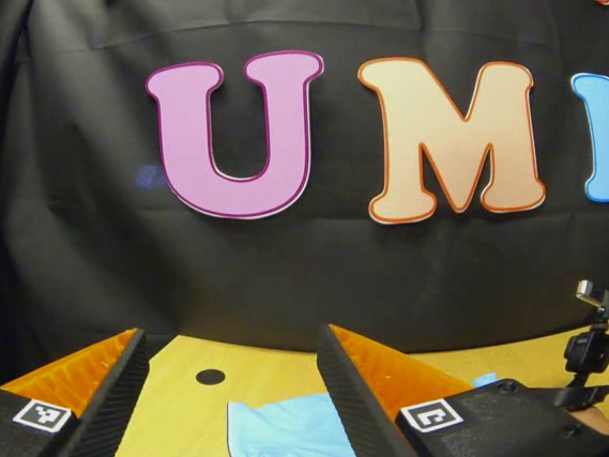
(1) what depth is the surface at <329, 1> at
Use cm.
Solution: 46.8 cm
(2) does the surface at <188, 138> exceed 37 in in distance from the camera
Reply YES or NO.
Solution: NO
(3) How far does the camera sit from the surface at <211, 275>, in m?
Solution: 0.595 m
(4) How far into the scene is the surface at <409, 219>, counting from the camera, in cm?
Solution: 52.3 cm
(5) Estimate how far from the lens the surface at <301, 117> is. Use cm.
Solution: 49.6 cm
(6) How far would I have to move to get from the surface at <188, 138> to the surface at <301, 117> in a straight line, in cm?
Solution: 19.1 cm
